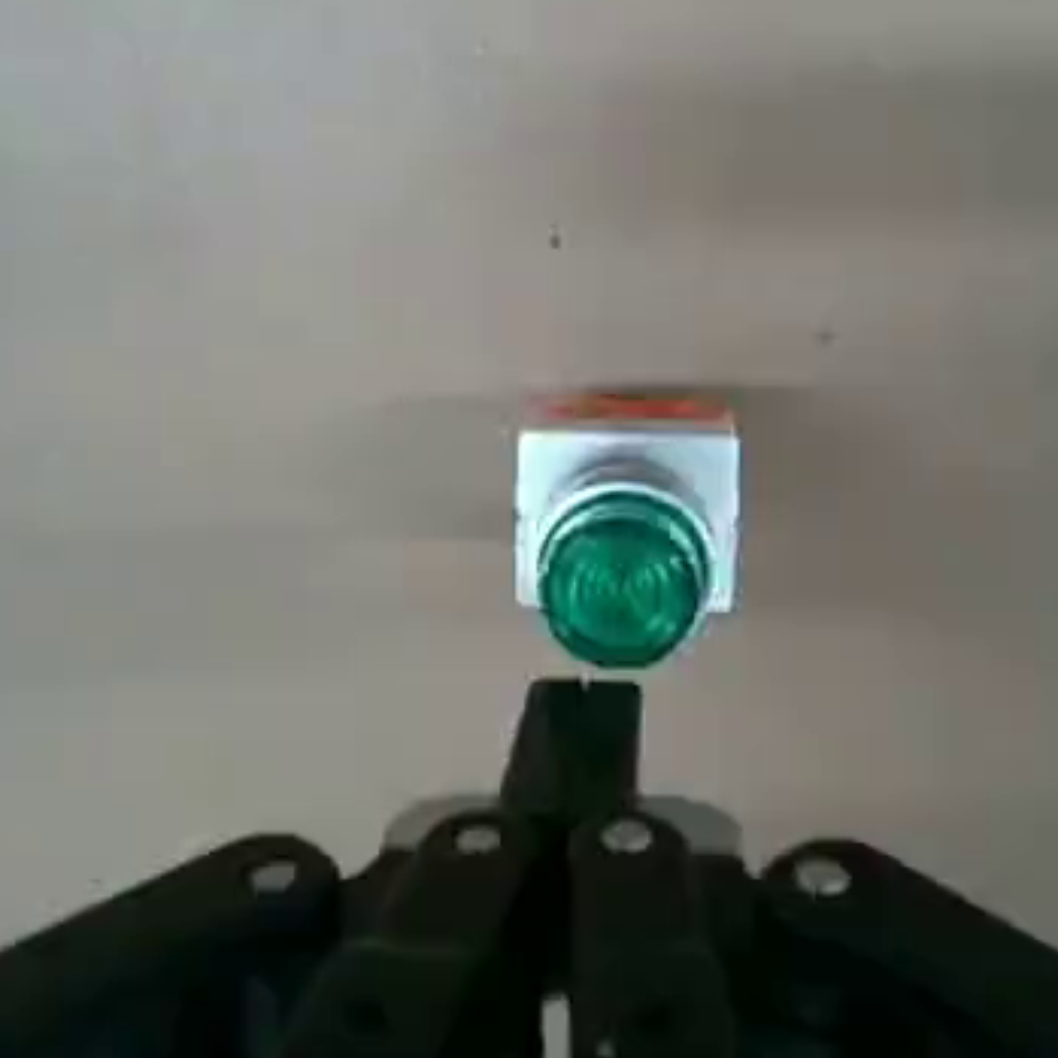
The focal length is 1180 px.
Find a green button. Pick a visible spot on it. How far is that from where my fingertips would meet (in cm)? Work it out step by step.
Where the fingertips would meet: pixel (588, 744), depth ~ 15.6 cm
Green button: pixel (626, 583), depth ~ 18.2 cm
Ahead = object depth - fingertip depth = 18.2 - 15.6 = 2.6 cm
Right of the fingertips ~ 0.4 cm
Down from the fingertips ~ -1.6 cm
Distance = sqrt(ahead**2 + right**2 + down**2) = sqrt(2.6**2 + 0.4**2 + (-1.6)**2) = 3.1 cm
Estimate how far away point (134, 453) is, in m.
0.244
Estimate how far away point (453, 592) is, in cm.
25.1
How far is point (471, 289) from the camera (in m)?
0.237
